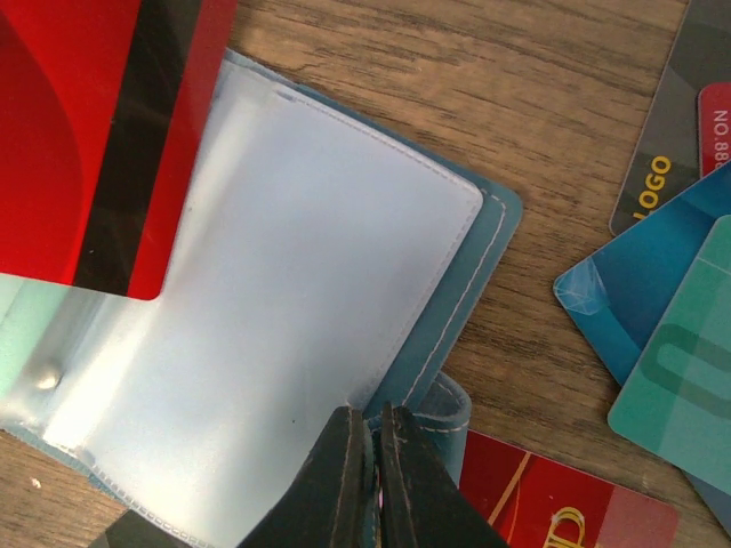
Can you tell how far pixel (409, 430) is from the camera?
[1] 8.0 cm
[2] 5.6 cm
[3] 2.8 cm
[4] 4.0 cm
[1] 8.0 cm
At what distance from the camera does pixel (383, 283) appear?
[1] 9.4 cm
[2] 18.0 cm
[1] 9.4 cm
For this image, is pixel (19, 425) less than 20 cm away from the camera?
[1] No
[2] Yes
[2] Yes
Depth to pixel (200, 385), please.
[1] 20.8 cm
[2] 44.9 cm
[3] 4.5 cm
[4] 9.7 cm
[4] 9.7 cm
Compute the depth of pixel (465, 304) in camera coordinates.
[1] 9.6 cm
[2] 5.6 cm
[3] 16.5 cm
[1] 9.6 cm
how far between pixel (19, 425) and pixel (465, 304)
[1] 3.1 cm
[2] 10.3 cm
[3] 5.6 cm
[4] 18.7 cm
[2] 10.3 cm
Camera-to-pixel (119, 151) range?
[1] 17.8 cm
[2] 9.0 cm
[2] 9.0 cm
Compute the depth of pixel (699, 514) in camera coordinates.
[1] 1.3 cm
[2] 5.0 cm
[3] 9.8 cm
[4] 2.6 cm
[3] 9.8 cm
